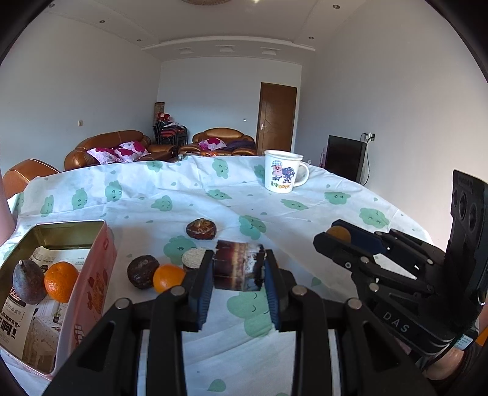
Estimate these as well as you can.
Query: Hey, can you tell me if the dark dried fruit @ (201, 228) is narrower than 6 centimeters? Yes or no?
Result: yes
Query: In the wrist camera image, does the dark round fruit @ (142, 271) need to be moved right or left to be at the white cartoon mug @ (284, 175)?
Result: right
Query: compared to the dark layered cake-like cylinder @ (238, 264), is the dark round fruit @ (142, 271) farther from or closer to the camera?
Result: farther
Query: Tell me the move, in the camera's own directions (left/right, up/down, forward/back), that brings the dark round fruit @ (142, 271) to where the dark dried fruit @ (201, 228) is.
Result: right: 4.5 centimeters, then up: 3.5 centimeters, then forward: 8.8 centimeters
